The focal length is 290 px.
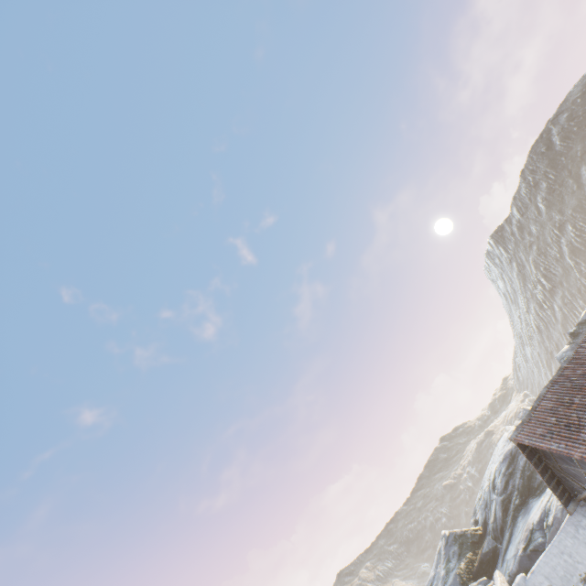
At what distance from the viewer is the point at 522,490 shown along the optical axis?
24.1 metres

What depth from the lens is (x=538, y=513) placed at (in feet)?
65.2

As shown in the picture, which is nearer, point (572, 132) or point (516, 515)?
point (516, 515)

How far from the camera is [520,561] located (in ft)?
63.1

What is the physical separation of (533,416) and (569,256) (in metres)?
92.7

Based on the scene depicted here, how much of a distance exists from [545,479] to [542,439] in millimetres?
2631

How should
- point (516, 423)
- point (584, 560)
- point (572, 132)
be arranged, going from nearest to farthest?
1. point (584, 560)
2. point (516, 423)
3. point (572, 132)

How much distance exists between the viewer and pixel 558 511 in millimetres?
16078

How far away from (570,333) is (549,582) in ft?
80.2

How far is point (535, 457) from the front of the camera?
44.0 ft

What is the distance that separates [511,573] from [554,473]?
41.1 feet

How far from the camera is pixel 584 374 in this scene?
13727 mm

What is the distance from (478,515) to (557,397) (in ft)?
81.6

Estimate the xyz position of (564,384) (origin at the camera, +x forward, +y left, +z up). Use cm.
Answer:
(1399, -1296, -435)

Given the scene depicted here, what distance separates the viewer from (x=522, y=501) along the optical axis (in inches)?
934

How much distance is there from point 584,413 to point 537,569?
24.2 ft

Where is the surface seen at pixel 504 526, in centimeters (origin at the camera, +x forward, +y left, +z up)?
(2403, -1731, -1919)

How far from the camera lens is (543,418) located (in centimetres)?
1321

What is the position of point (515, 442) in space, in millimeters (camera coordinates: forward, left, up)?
(13234, -10071, -6762)

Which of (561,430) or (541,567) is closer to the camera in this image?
(561,430)

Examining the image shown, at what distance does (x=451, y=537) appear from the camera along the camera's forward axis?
86.8 ft

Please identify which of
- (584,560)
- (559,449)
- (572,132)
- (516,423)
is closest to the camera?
(559,449)

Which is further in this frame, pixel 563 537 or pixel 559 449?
pixel 563 537
